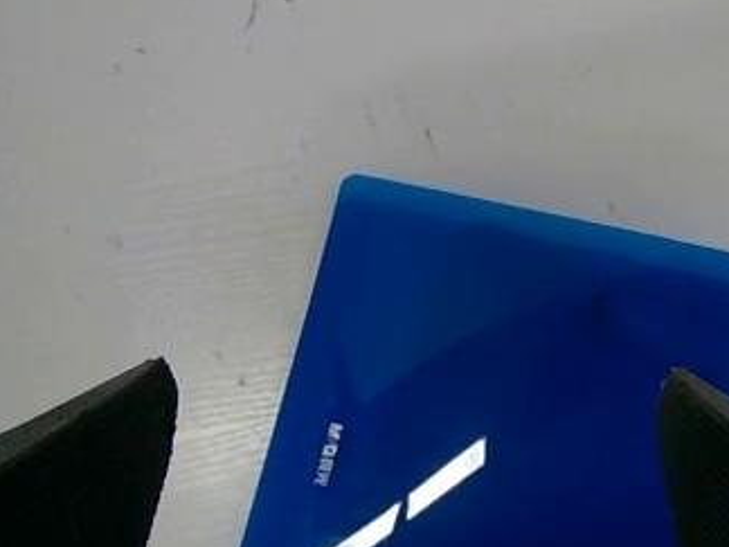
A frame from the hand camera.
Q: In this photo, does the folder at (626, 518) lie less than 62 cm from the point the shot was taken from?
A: yes
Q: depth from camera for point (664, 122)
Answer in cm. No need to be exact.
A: 38
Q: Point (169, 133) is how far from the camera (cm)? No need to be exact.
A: 40
